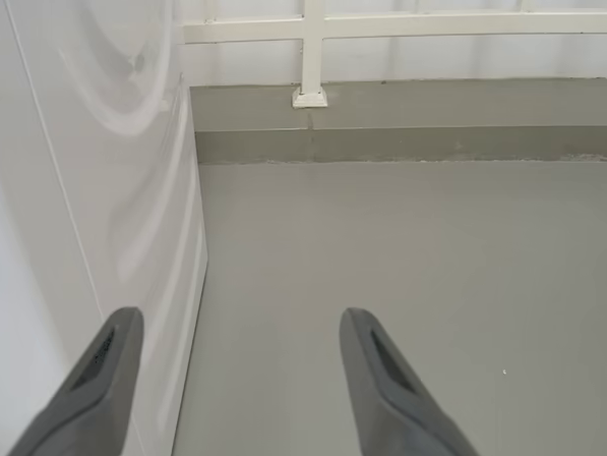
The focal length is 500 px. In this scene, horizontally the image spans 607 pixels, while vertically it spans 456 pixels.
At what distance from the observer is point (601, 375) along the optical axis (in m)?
0.660

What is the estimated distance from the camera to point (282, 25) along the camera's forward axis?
3.614 feet

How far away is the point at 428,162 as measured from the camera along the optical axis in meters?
1.133

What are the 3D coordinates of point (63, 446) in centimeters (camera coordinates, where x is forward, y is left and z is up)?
(6.7, 3.5, -3.2)

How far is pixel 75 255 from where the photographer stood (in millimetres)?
268

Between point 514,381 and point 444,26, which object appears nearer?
point 514,381

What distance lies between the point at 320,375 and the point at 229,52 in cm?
86.2

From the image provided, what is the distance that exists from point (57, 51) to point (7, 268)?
11.6 cm

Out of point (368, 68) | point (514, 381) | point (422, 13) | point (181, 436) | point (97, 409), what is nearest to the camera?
point (97, 409)

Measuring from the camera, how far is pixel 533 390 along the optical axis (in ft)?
2.081

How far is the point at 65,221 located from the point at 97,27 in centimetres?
13.2

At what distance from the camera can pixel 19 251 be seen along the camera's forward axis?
0.213 m

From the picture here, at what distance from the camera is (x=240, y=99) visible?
123.1 cm

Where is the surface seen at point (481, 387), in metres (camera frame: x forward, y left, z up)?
(0.632, -0.216, -0.197)

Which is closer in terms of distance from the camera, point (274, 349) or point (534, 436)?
point (534, 436)

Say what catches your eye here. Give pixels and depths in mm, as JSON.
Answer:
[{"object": "white railing", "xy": [490, 23], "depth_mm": 1143}]

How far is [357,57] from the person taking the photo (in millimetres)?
1282

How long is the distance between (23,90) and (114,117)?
12.7 centimetres
